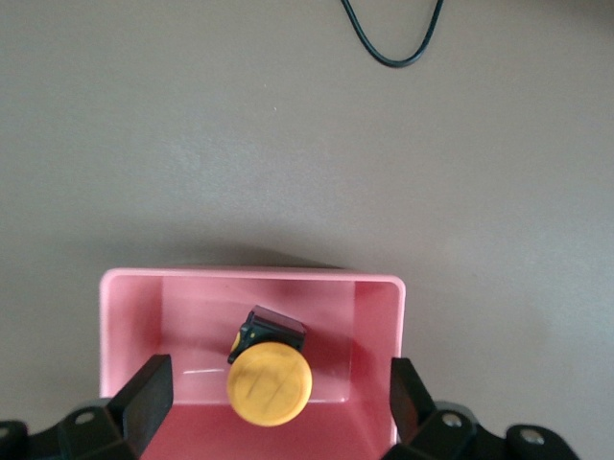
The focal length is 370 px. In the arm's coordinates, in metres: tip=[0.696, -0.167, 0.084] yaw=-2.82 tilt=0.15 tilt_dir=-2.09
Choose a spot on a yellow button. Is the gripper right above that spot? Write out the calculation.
Yellow button: pixel (270, 378)
Going straight down, the gripper lands at: (284, 362)
Offset right in the picture: about -0.007 m
Offset up in the picture: about -0.006 m
Picture right, in the arm's axes = (cos(yaw), sin(yaw)) = (cos(-2.82), sin(-2.82)) = (-0.949, -0.316)
Picture up, in the arm's axes = (-sin(yaw), cos(yaw)) = (0.316, -0.949)
Move = offset right * picture right + offset up * picture up = -0.007 * (-0.949, -0.316) + (-0.006) * (0.316, -0.949) = (0.005, 0.008) m
Goal = tip + move = (0.696, -0.167) + (0.005, 0.008) = (0.701, -0.159) m
Length of the move = sqrt(0.005^2 + 0.008^2) = 0.009 m
Lined up (within 0.02 m)? 0.009 < 0.02, so yes
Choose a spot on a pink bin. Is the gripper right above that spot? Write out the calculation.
Pink bin: pixel (186, 313)
Going straight down, the gripper lands at: (284, 362)
Offset right in the picture: about -0.060 m
Offset up in the picture: about 0.006 m
Picture right, in the arm's axes = (cos(yaw), sin(yaw)) = (cos(-2.82), sin(-2.82)) = (-0.949, -0.316)
Picture up, in the arm's axes = (-sin(yaw), cos(yaw)) = (0.316, -0.949)
Move = offset right * picture right + offset up * picture up = -0.060 * (-0.949, -0.316) + 0.006 * (0.316, -0.949) = (0.059, 0.013) m
Goal = tip + move = (0.696, -0.167) + (0.059, 0.013) = (0.755, -0.154) m
Length of the move = sqrt(0.059^2 + 0.013^2) = 0.060 m
Lined up (within 0.02 m)? 0.060 >= 0.02, so no
